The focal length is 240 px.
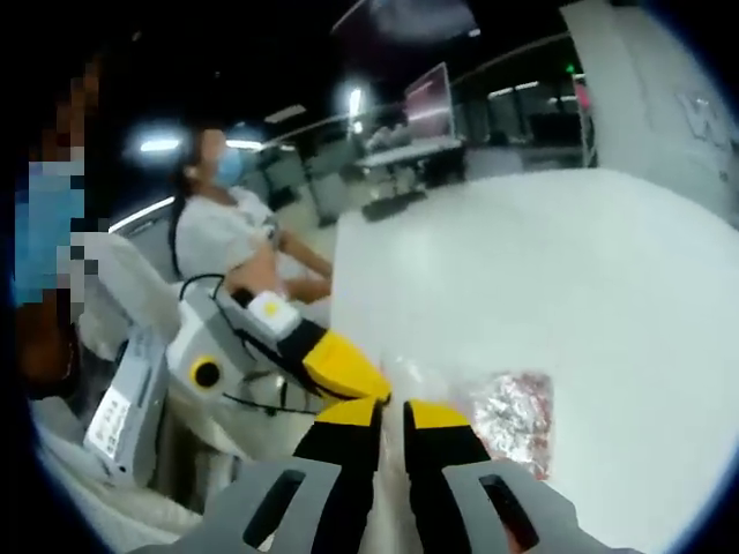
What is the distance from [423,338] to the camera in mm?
203

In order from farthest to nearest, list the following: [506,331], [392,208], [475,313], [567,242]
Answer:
[392,208] → [567,242] → [475,313] → [506,331]

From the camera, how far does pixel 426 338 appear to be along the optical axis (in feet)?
0.663

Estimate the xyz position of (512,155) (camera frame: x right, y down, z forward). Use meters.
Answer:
(1.166, -1.210, 1.779)

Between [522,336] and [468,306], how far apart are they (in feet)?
0.205

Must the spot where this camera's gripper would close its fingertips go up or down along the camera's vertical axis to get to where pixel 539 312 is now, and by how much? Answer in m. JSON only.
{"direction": "up", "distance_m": 0.033}

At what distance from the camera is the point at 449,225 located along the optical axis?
0.401 metres

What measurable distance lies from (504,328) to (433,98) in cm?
69.0

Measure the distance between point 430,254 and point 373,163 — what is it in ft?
1.265

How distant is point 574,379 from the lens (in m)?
0.124

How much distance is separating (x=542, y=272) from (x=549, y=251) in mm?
56

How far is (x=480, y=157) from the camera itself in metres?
2.199

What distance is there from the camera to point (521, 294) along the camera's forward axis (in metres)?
0.213

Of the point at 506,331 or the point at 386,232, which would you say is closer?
the point at 506,331

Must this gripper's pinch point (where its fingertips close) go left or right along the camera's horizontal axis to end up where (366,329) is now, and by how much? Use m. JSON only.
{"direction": "left", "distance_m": 0.029}

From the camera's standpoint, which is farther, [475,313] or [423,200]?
[423,200]

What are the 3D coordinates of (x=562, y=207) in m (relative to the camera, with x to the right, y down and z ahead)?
(0.353, -0.159, 0.371)

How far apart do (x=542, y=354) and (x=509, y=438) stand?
73mm

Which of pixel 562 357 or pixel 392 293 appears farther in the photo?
pixel 392 293

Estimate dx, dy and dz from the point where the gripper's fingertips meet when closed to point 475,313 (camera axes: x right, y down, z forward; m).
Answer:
(0.071, -0.032, 0.084)

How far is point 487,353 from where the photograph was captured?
0.559ft

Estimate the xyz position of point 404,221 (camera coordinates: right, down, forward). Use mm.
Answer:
(40, -132, 474)

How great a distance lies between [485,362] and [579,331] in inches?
3.54

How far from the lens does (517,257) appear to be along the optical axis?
0.875 ft

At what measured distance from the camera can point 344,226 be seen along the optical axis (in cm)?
54.3

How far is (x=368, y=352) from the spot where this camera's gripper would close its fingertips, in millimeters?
82

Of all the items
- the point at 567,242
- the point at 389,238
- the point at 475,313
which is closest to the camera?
the point at 475,313
